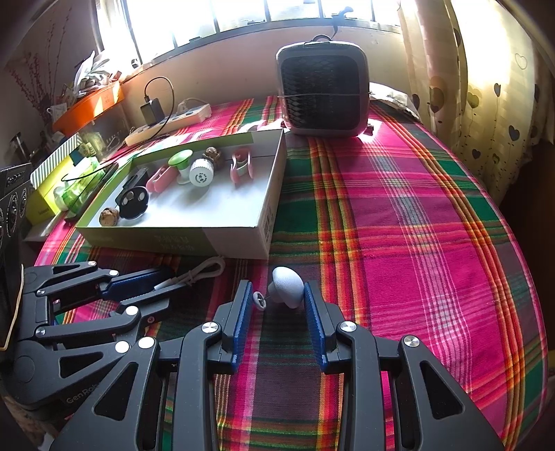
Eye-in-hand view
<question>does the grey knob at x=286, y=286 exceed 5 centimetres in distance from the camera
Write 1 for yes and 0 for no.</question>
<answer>1</answer>
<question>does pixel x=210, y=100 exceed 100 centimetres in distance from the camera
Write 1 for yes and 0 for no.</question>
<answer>0</answer>
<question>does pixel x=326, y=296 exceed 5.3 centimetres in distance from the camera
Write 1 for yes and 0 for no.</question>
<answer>1</answer>
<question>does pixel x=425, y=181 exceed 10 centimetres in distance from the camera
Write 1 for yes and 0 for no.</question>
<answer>1</answer>
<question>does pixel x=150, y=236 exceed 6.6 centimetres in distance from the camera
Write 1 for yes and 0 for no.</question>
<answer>1</answer>
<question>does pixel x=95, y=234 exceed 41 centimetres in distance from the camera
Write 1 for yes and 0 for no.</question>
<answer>0</answer>
